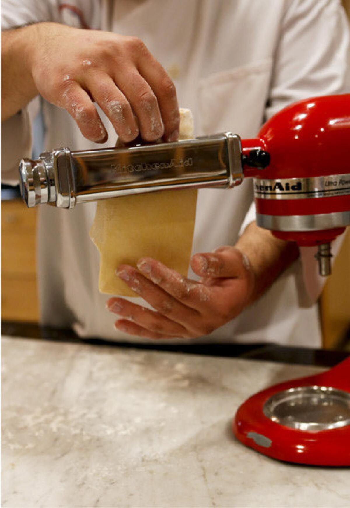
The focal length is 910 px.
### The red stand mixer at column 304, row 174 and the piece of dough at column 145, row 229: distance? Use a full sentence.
In the real scene, the red stand mixer at column 304, row 174 and the piece of dough at column 145, row 229 are separated by 0.182 m, point to point.

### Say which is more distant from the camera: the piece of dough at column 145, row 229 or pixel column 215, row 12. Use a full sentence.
From the camera's viewpoint, the farther of the piece of dough at column 145, row 229 and pixel column 215, row 12 is pixel column 215, row 12.

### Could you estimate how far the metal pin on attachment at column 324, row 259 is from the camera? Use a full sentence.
From where the picture was taken, the metal pin on attachment at column 324, row 259 is about 0.993 m away.

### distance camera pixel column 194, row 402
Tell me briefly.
The camera depth at pixel column 194, row 402 is 1.062 m.

